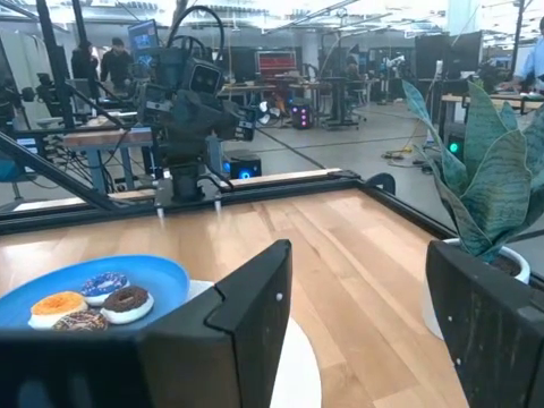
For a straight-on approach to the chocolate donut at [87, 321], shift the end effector 24 centimetres left and 18 centimetres down.
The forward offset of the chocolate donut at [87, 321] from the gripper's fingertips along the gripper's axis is 20 centimetres.
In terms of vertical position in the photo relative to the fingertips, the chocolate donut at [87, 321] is further down.
